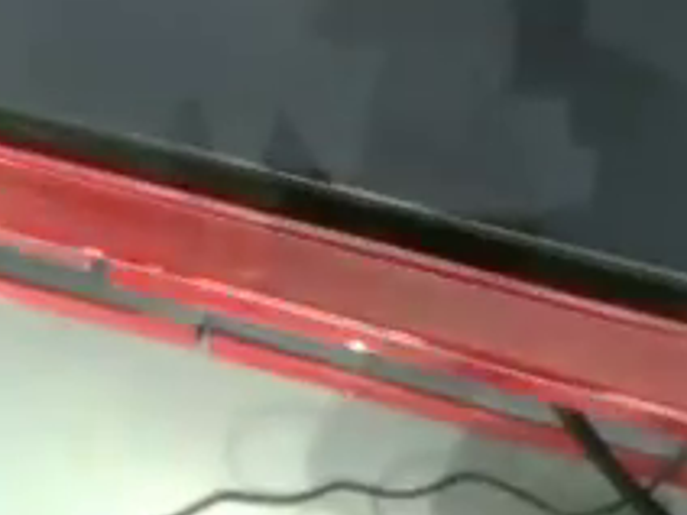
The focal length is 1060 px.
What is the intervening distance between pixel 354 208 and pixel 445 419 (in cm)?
85.2

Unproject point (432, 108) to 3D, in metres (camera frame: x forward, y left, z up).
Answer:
(0.256, -0.021, 0.035)

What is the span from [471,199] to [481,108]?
2.2 centimetres

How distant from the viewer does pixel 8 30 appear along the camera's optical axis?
265 mm

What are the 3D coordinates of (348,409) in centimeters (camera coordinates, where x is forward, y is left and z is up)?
(109.8, -0.3, -15.9)

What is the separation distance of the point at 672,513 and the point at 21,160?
0.95 m

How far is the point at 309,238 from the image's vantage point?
0.838 feet

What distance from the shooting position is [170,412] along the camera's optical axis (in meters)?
1.12

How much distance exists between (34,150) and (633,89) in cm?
14.9

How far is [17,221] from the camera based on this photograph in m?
0.29

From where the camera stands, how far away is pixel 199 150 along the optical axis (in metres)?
0.26

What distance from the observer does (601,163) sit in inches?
9.92

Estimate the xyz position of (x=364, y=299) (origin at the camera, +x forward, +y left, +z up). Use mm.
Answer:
(272, -5, -11)

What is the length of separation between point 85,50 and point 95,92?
0.01 meters

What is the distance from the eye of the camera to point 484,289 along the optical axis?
9.96 inches

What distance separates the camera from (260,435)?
1.11 m

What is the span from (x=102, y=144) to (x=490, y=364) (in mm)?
116

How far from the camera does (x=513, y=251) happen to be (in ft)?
0.83
